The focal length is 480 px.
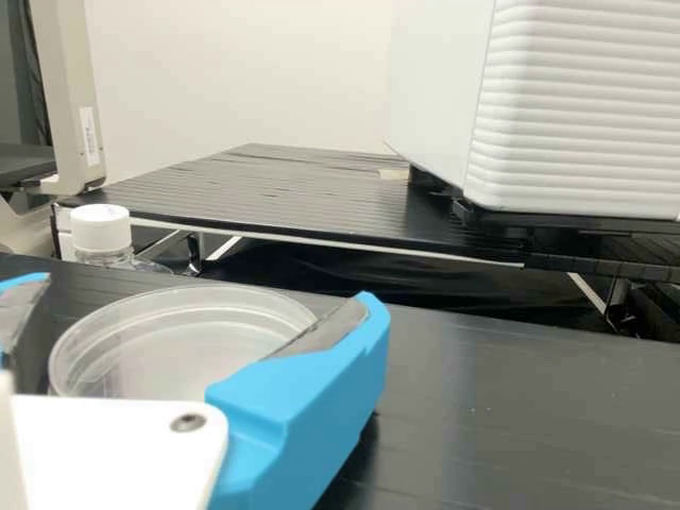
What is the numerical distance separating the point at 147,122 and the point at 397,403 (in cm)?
100.0

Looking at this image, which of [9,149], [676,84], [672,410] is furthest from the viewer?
[9,149]

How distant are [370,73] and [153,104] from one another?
1.492 ft

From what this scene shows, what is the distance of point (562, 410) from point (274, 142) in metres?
0.895

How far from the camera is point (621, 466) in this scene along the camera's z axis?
15.4 centimetres

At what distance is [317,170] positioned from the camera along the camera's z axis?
683mm

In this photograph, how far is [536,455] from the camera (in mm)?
156

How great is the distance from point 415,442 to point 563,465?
0.152 feet

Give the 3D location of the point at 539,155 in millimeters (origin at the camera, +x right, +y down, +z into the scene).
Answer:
(119, -59, 288)

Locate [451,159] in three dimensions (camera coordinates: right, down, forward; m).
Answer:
(0.084, -0.071, 0.363)

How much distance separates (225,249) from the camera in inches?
28.59

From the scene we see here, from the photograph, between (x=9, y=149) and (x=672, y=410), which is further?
(x=9, y=149)

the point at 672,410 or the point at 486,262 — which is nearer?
the point at 672,410

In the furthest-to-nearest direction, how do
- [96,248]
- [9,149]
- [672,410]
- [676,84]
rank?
[9,149] > [96,248] > [676,84] > [672,410]

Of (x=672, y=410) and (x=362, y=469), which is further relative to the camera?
(x=672, y=410)

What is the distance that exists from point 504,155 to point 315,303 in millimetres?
145

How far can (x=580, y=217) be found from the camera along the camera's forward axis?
31.9 centimetres

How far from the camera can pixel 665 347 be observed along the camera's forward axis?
0.751 feet

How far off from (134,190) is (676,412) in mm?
465

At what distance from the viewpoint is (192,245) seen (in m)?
0.687

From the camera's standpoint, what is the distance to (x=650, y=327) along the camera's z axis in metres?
0.564

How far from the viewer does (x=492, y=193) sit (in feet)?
0.992

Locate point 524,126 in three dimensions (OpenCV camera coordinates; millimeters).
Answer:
(108, -74, 282)
